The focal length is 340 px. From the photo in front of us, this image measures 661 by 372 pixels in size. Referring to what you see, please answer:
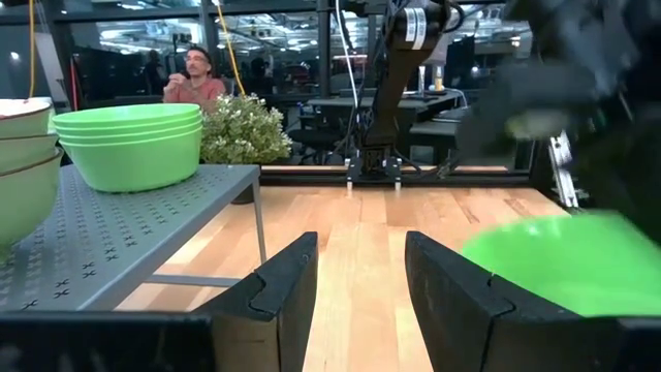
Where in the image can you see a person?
[190, 73]

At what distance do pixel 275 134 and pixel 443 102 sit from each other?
873 millimetres

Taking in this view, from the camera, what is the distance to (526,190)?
2.342ft

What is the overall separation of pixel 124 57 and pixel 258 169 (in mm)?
3451

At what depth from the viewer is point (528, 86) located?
0.531 ft

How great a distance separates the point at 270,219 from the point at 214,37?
286.5 centimetres

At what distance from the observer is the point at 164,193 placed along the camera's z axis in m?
0.297

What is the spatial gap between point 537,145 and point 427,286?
73.8 centimetres

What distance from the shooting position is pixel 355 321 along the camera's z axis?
349 millimetres

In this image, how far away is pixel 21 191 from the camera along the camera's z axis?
15.9 cm

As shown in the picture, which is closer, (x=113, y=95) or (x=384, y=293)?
(x=384, y=293)

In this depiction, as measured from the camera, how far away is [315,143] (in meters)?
1.704

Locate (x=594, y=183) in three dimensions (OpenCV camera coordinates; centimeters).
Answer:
(15.0, -0.4, 19.1)

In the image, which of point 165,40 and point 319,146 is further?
point 165,40

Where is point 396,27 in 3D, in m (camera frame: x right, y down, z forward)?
(0.089, -0.232, 0.475)

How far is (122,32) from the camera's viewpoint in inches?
117.49

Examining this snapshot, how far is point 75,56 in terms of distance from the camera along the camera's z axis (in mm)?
3020

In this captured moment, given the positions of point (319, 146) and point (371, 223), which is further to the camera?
point (319, 146)
